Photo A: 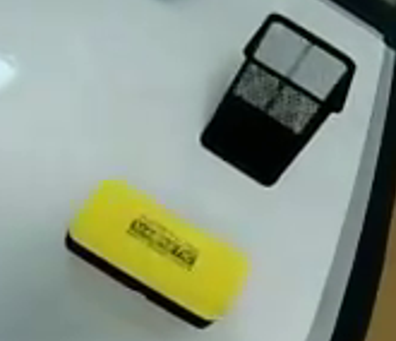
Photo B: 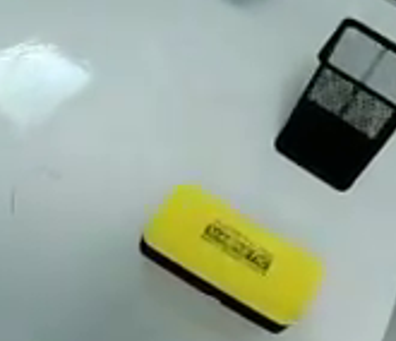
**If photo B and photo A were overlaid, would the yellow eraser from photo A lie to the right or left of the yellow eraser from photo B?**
left

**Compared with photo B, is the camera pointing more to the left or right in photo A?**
right

